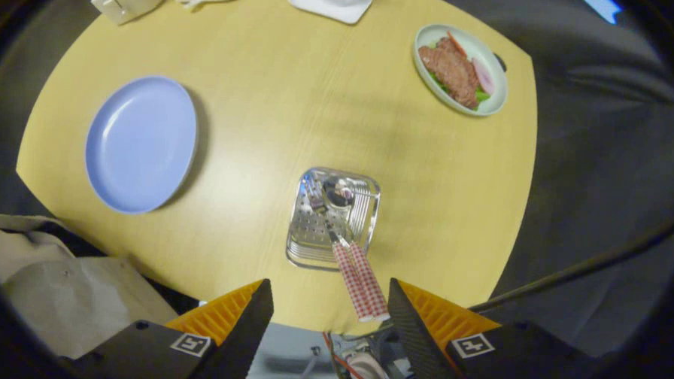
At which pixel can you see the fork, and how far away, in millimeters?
[342,252], 244 millimeters

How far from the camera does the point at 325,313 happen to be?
1.083 ft

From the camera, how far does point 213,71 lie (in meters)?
0.296

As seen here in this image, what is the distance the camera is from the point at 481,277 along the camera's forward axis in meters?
0.364

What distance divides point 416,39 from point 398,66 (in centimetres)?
6.8

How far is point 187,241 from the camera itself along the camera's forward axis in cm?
30.1

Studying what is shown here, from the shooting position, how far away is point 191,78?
0.952ft

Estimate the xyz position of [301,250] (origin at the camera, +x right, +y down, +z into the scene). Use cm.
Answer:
(-4.7, 9.1, 31.3)

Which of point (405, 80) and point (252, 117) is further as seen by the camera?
point (405, 80)

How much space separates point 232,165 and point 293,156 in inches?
3.29

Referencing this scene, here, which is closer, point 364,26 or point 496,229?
point 364,26

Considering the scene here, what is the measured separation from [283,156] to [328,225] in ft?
0.387

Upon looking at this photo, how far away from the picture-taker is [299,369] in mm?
978

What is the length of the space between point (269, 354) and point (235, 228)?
3.715 ft

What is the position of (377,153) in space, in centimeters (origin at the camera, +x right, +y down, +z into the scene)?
(5.5, -5.8, 33.4)

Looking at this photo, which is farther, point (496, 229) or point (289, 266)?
point (496, 229)

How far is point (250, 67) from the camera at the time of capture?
306mm

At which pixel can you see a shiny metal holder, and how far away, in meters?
[312,241], 0.309 meters

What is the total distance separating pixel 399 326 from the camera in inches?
4.40
